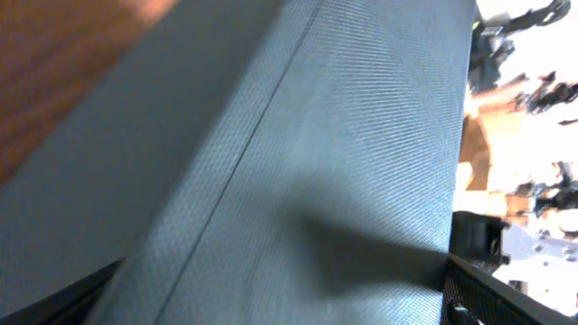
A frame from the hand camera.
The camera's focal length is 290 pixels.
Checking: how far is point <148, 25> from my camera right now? 26 centimeters
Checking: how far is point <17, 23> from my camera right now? 20 centimeters
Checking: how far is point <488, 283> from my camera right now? 7 centimeters
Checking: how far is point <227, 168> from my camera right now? 7 centimeters
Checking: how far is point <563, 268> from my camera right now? 34 centimeters
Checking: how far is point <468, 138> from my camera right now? 270 centimeters
